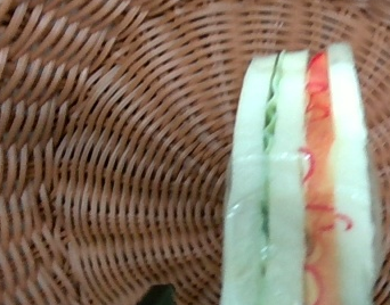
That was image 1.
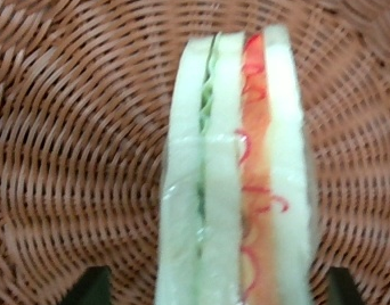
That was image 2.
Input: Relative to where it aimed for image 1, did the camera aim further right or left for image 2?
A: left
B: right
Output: B: right
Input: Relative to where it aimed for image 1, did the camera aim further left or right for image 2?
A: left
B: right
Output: B: right
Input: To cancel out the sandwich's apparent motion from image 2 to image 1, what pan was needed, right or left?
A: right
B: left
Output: A: right
